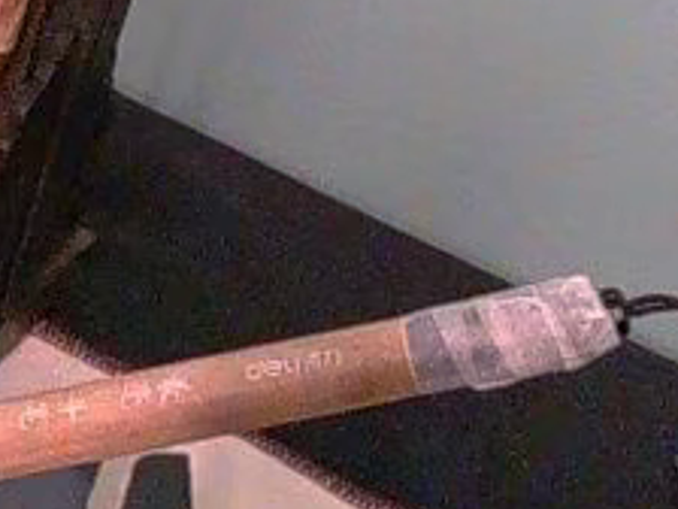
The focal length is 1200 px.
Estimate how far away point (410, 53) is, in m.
0.46
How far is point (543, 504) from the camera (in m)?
0.36
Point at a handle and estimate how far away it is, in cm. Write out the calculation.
Pixel: (537, 328)
Opposite edges: (263, 346), (279, 423)
Size in pixels = sqrt((279 - 263)^2 + (423 - 346)^2) = 79 px
Physical size ≈ 1.3 cm
Distance = focal length * physical size / size in pixels = 1200 * 1.3 / 79 = 19.7 cm
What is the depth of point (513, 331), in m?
0.19
